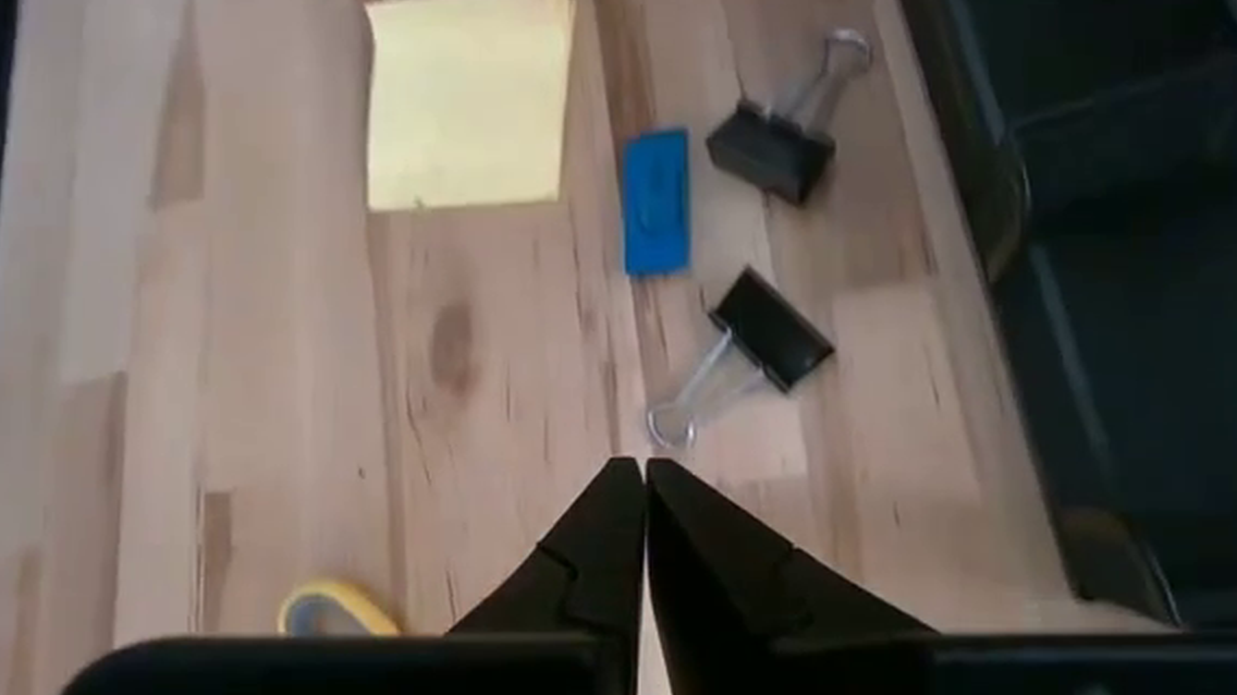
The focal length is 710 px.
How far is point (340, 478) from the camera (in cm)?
24.8
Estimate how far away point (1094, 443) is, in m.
0.174
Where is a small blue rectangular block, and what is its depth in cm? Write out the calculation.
Position in the image: (654, 155)
Edge pixels: (623, 202), (689, 202)
Span in pixels = 689 − 623 = 66 px
Actual span ≈ 2.1 cm
Distance from the camera = focal length × actual span / span in pixels = 710 × 2.1 / 66 = 22.6 cm
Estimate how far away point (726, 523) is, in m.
0.080
